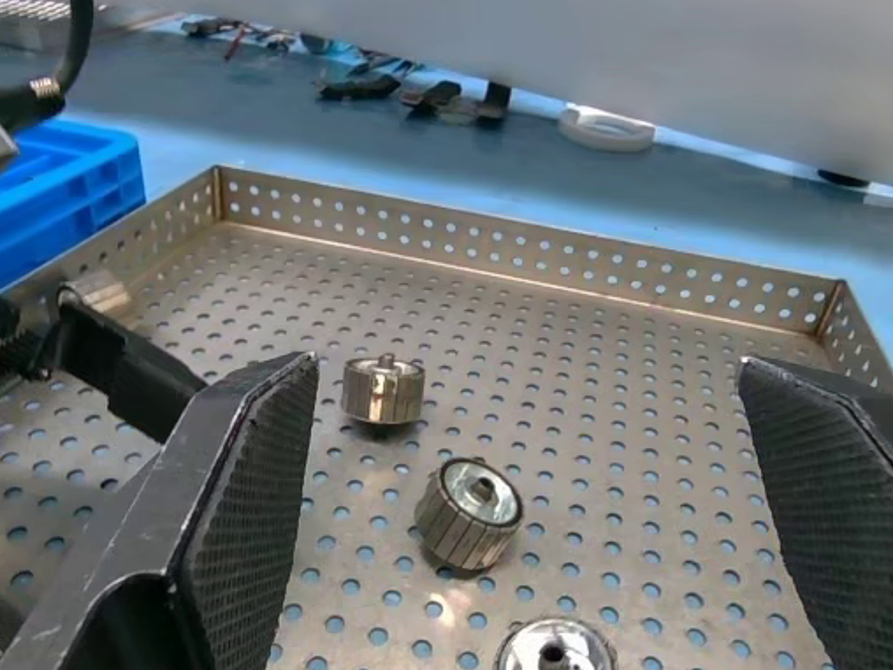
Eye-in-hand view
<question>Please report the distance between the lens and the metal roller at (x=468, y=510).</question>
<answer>9.3 in</answer>
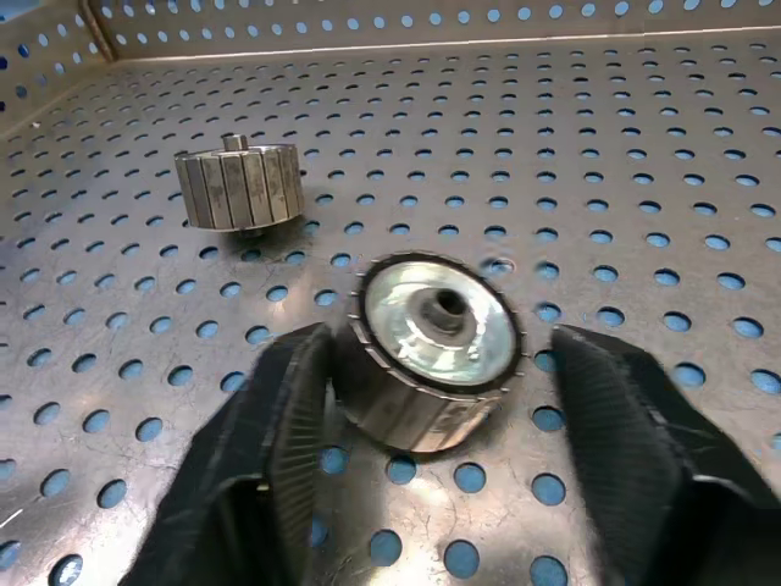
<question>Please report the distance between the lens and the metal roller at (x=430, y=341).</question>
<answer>3.7 in</answer>
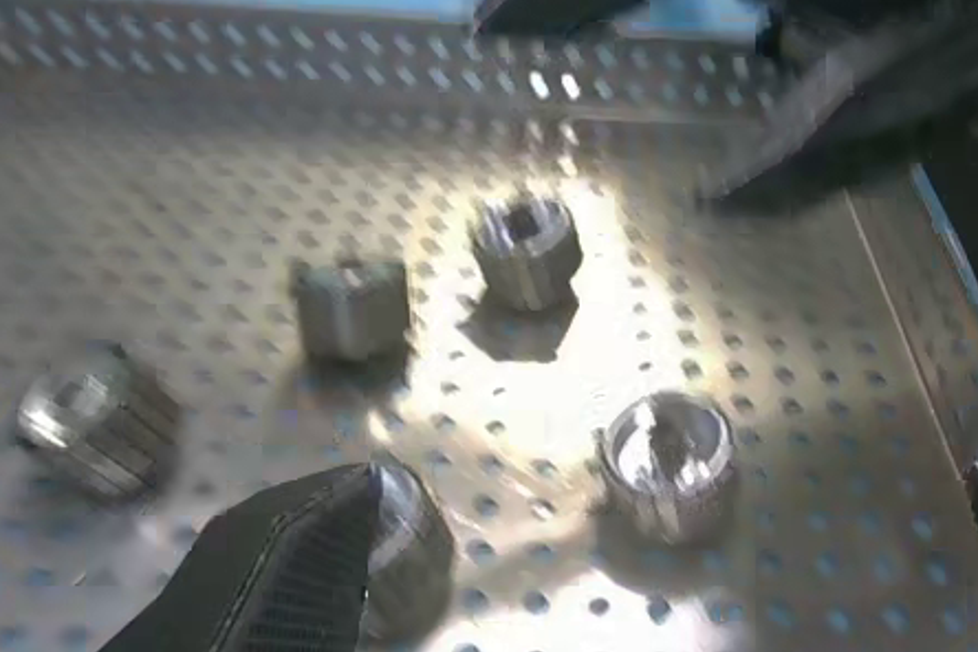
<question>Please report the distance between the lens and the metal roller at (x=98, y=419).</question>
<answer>8.7 in</answer>
